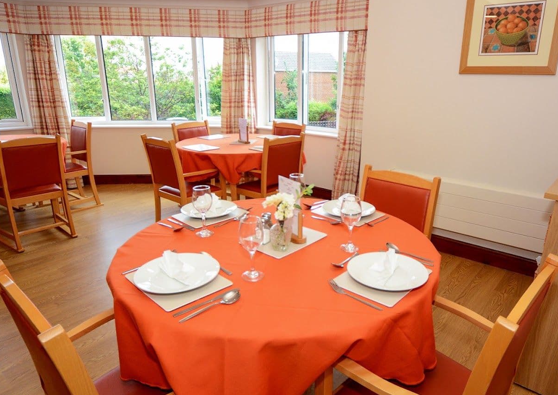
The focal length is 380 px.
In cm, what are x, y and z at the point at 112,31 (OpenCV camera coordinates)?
(-206, -206, 479)

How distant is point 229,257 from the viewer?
1399 millimetres

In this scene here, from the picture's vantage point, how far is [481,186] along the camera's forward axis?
9.05ft

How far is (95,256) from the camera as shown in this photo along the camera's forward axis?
3.15 m

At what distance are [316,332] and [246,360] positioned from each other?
19cm

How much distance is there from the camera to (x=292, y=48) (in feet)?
15.7

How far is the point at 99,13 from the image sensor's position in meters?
4.74

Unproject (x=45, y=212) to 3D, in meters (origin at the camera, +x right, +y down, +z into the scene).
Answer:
(-2.50, 0.16, 4.14)

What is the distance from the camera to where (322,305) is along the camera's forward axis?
1.10 m

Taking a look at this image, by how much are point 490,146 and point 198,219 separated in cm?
216

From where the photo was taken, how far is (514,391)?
5.67 ft

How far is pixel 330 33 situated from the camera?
432 centimetres

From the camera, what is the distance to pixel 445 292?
2508 mm

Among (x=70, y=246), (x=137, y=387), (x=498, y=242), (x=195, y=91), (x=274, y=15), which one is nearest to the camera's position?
(x=137, y=387)

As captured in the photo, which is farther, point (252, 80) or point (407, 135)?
point (252, 80)

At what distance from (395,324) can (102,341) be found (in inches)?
67.3

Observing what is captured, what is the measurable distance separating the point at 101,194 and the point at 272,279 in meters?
4.25

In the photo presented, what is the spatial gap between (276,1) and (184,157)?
241 cm

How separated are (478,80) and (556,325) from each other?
174 centimetres

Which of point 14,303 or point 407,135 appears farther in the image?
point 407,135

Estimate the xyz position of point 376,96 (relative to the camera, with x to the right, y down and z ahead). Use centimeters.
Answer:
(82, -85, 319)

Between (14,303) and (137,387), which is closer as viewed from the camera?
(14,303)

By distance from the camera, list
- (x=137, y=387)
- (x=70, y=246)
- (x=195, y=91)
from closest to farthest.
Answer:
(x=137, y=387) → (x=70, y=246) → (x=195, y=91)
